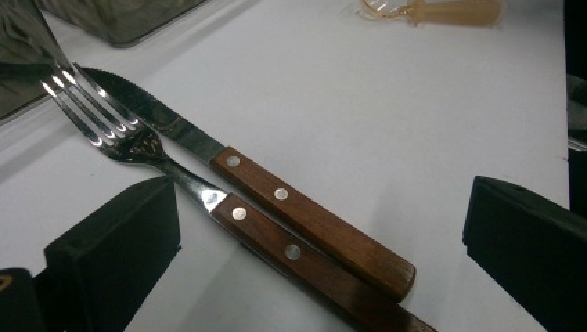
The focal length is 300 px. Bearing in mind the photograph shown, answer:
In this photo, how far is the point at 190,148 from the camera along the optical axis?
144 mm

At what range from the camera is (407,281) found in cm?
11.0

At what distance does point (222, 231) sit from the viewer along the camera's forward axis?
0.414 ft

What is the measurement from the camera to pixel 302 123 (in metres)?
0.167

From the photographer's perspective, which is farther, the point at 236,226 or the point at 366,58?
the point at 366,58

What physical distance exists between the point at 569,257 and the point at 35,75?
218 mm

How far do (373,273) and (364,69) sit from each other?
0.141 m

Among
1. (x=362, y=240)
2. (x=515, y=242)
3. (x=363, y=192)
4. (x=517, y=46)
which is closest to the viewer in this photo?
(x=515, y=242)

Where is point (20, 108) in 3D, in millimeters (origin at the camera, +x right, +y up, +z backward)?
(-138, 29, -151)

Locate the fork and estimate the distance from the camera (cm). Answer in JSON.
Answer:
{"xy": [110, 127], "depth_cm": 14.9}

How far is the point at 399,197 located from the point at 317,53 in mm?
119

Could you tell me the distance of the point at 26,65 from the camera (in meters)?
0.146

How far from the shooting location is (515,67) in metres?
0.224

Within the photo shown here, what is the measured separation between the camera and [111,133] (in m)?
0.147

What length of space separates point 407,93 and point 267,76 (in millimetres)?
90

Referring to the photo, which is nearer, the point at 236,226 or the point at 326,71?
the point at 236,226

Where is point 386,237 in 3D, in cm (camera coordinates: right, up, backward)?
(4.2, -3.2, -13.2)

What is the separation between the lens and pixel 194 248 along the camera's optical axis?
0.121 meters
